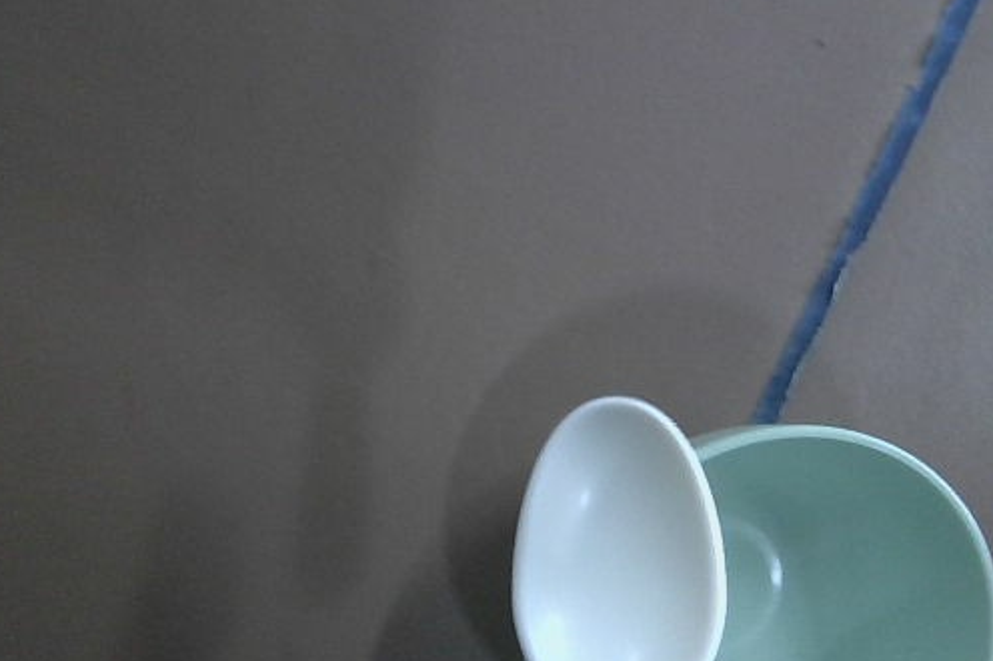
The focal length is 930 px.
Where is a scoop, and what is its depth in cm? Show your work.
Position in the image: (617, 589)
Opposite edges: (515, 621), (723, 621)
Size in pixels = 723 - 515 = 208 px
Physical size ≈ 3.5 cm
Depth = focal length * physical size / size in pixels = 930 * 3.5 / 208 = 15.6 cm
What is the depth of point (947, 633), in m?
0.27
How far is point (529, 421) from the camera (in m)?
0.28
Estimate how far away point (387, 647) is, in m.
0.28
